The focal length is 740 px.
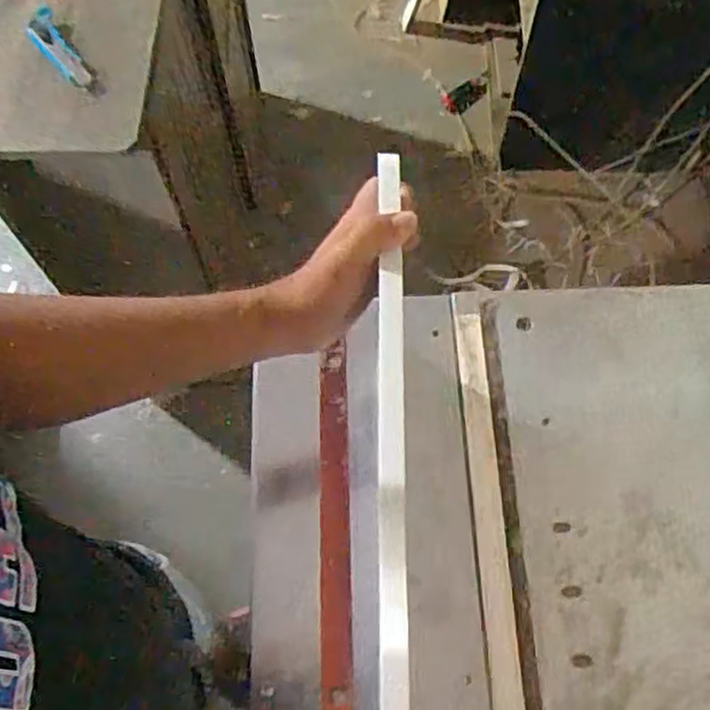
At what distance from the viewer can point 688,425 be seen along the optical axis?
76.0 centimetres

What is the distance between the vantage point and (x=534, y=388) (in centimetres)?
78.3

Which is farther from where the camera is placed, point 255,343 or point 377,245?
point 255,343

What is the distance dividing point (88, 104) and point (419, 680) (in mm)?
823

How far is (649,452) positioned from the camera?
75.0 centimetres

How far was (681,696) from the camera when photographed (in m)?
0.647

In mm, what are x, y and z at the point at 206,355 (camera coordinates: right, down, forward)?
(-113, 0, 567)

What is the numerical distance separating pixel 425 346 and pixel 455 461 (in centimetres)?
13.7

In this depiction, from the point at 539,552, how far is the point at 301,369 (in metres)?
0.372

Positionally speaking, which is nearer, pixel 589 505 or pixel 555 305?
pixel 589 505

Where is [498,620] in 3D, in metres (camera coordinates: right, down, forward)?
(0.131, 0.243, 0.680)

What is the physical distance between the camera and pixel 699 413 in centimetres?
76.3

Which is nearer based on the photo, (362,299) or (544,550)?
(362,299)

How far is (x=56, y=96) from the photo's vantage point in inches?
39.51

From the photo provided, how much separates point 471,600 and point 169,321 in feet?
1.234

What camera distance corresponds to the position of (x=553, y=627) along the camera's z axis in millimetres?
676

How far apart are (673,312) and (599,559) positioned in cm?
27.7

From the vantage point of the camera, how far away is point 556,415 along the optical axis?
0.771 meters

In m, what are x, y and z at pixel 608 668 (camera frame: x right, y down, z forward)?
(0.225, 0.278, 0.658)

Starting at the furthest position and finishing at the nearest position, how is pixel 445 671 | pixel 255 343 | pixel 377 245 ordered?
pixel 445 671, pixel 255 343, pixel 377 245

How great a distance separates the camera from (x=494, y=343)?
0.799 m

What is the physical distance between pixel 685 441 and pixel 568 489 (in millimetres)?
135

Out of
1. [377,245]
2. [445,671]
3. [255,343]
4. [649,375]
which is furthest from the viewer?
[649,375]
